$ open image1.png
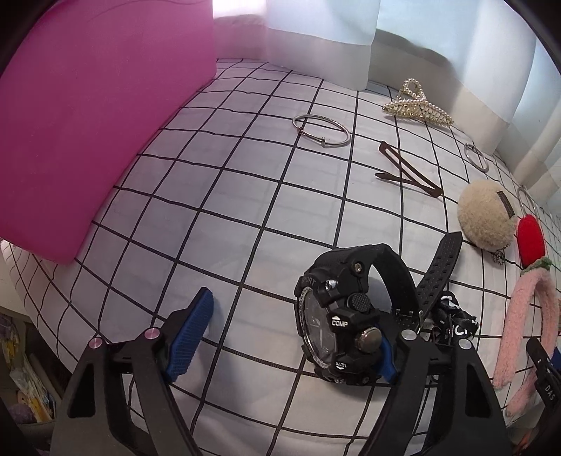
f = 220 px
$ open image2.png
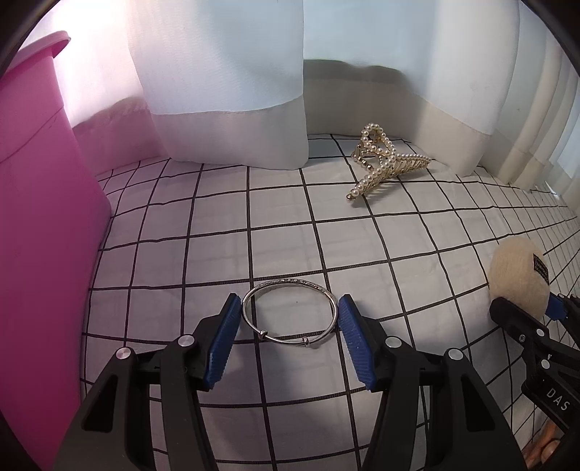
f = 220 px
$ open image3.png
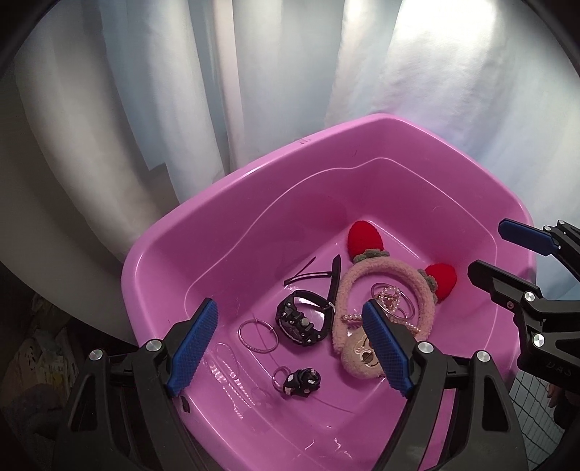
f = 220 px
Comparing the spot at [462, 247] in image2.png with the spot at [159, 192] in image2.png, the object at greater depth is the spot at [159, 192] in image2.png.
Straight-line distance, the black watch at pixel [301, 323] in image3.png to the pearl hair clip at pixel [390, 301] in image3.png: 13.4 cm.
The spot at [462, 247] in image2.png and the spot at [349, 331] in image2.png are 13.8 cm apart.
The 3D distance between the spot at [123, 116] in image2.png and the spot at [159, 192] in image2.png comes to 10.9 cm.
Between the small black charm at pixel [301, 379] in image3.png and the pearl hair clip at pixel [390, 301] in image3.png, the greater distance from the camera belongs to the pearl hair clip.
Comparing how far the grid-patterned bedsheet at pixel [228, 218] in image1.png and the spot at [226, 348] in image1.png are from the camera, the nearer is the spot at [226, 348] in image1.png.
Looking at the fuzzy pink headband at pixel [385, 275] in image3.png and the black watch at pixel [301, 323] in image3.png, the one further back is the fuzzy pink headband.
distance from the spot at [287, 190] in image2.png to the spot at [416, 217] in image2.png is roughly 11.3 cm
